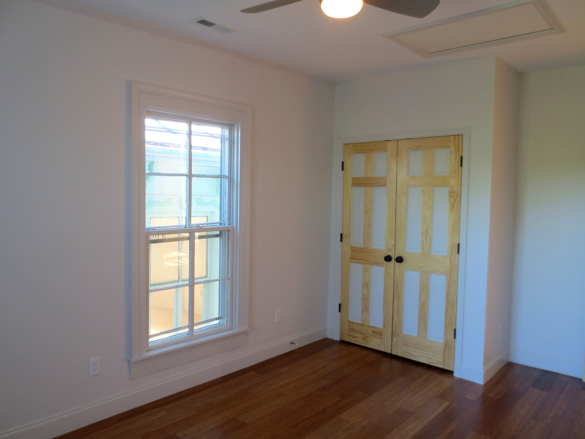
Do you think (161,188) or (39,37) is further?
(161,188)

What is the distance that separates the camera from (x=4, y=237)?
2.43 metres

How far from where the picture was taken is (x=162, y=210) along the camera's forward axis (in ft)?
10.4

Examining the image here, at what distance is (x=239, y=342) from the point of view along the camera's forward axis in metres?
3.72

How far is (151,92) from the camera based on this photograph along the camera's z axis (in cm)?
300

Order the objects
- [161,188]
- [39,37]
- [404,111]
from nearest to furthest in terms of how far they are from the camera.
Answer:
[39,37] < [161,188] < [404,111]

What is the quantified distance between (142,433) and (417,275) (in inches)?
101

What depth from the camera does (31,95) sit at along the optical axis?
2494 millimetres

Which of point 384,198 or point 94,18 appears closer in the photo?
point 94,18

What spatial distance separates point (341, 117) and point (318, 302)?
6.39ft

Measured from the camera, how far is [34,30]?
249 centimetres

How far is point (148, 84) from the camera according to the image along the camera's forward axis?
9.78ft

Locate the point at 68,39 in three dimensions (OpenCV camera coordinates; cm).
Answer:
(-136, -109, 262)

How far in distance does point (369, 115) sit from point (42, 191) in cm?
294

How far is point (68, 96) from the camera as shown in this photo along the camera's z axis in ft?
8.65

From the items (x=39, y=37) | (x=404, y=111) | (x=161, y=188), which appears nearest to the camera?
(x=39, y=37)

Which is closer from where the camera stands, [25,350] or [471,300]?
[25,350]

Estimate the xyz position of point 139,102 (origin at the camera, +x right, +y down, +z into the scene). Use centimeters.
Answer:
(-104, -80, 294)

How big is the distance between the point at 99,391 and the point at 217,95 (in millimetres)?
2313

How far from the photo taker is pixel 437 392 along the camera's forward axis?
338 centimetres

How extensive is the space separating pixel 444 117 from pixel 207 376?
9.73 feet

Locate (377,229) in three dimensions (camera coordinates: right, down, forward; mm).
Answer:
(833, 95, 4203)

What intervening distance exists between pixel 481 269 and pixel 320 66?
2240 millimetres
